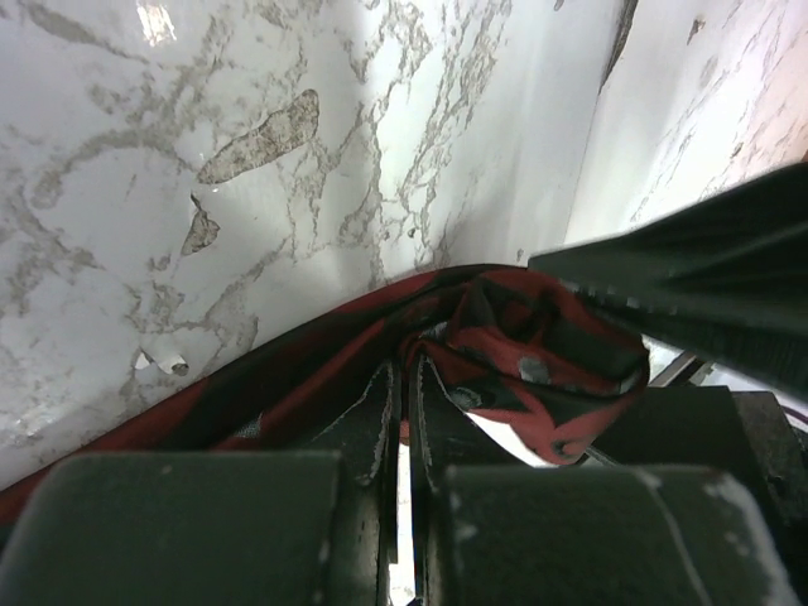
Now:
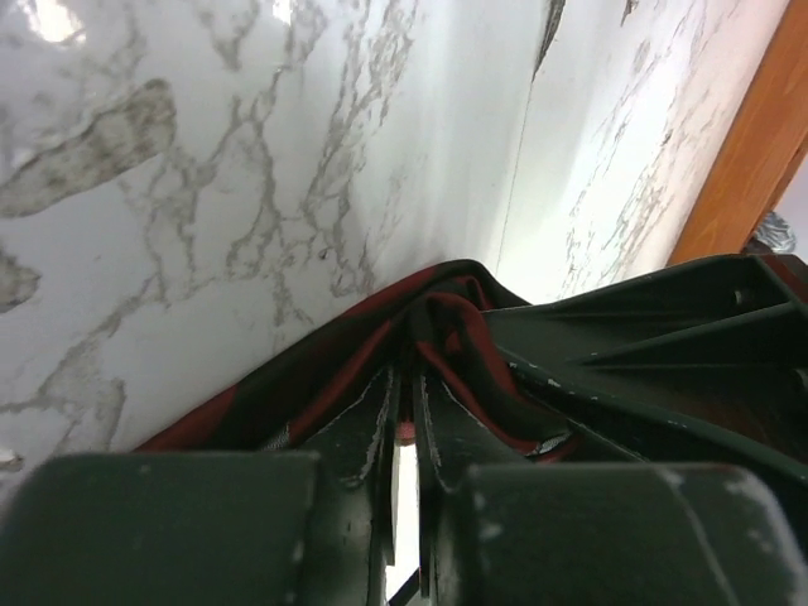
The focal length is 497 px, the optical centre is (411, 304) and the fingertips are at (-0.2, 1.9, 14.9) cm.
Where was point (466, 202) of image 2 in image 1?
[533, 200]
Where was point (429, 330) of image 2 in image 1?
[490, 314]
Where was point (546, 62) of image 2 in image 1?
[611, 78]
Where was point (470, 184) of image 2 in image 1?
[537, 184]
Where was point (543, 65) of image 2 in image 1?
[609, 80]
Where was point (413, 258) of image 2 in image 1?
[484, 245]
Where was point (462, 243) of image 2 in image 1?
[527, 236]
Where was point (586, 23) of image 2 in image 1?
[651, 43]
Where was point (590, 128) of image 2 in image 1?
[652, 138]
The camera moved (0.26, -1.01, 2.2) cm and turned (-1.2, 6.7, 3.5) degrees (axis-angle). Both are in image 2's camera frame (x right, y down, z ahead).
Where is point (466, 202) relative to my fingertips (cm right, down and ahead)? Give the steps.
In image 1: (533, 200)
Lens distortion: small
Corrected for the turn = (533, 200) rotated by (1.2, -6.7, -3.5) degrees = (467, 186)
Parallax in y = 186 - 202 = -16 px
Pixels from centre = 186 - 304 = -118 px
Depth = (focal length * move down - pixels from centre * move ahead) / parallax = (497 * (-1.01) - (-118) * 2.2) / (-16) = (-501.97 - (-259.6)) / (-16) = -242.37 / (-16) = 15.1 cm
Right of the camera = (x - centre x) * depth / focal length = (466 - 411) * 15.1 / 497 = 1.7 cm
Down from the camera = (y - centre y) * depth / focal length = (202 - 304) * 15.1 / 497 = -3.1 cm
From the fingertips = (right, down, depth) - fingertips = (1.7, -3.1, 15.1) - (-0.2, 1.9, 14.9) = (1.9, -5.0, 0.2) cm
Between the fingers? no
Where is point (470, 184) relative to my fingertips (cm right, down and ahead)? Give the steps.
In image 1: (537, 184)
Lens distortion: small
Corrected for the turn = (537, 184) rotated by (1.2, -6.7, -3.5) degrees = (470, 170)
Parallax in y = 170 - 184 = -14 px
Pixels from centre = 170 - 304 = -134 px
Depth = (focal length * move down - pixels from centre * move ahead) / parallax = (497 * (-1.01) - (-134) * 2.2) / (-14) = (-501.97 - (-294.8)) / (-14) = -207.17 / (-14) = 14.8 cm
Right of the camera = (x - centre x) * depth / focal length = (470 - 411) * 14.8 / 497 = 1.8 cm
Down from the camera = (y - centre y) * depth / focal length = (184 - 304) * 14.8 / 497 = -3.6 cm
From the fingertips = (right, down, depth) - fingertips = (1.8, -3.6, 14.8) - (-0.2, 1.9, 14.9) = (2.0, -5.5, -0.1) cm
Between the fingers? no
